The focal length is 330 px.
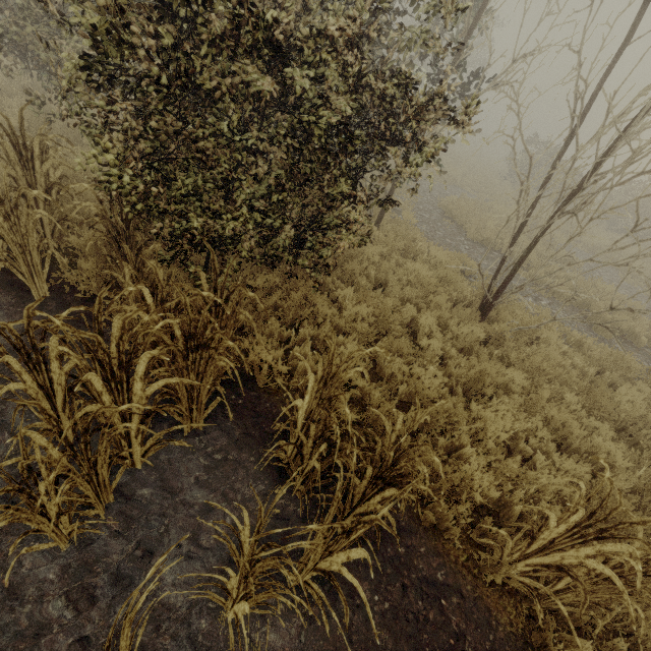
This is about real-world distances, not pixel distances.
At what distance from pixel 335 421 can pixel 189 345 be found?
1.41 m

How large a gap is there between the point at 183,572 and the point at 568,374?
6666 mm

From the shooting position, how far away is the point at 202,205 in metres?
4.02

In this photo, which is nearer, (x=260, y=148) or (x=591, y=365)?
(x=260, y=148)

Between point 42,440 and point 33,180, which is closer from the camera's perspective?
point 42,440

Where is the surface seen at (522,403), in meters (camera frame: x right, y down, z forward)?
(3.11, 1.23, 5.14)

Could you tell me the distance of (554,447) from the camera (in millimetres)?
4582

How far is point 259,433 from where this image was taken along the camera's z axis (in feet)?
12.4

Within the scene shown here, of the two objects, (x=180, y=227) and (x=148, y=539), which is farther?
(x=180, y=227)

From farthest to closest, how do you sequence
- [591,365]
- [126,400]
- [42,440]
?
[591,365] > [126,400] > [42,440]

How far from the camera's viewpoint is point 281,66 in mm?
2762

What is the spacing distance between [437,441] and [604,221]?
27.0 meters

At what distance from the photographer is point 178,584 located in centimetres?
265

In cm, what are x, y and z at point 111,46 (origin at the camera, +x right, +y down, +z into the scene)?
(-159, -208, 242)

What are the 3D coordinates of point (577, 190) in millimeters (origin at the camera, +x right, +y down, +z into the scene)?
(3876, -2075, 5012)

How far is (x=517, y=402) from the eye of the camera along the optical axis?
5055mm

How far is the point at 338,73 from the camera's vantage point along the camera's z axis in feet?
10.9

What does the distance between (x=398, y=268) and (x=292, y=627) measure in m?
6.43

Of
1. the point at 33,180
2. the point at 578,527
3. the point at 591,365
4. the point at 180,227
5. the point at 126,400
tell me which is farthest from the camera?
the point at 591,365

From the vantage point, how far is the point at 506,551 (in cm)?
310

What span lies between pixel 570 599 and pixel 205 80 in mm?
5686

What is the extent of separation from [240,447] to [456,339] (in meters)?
4.52
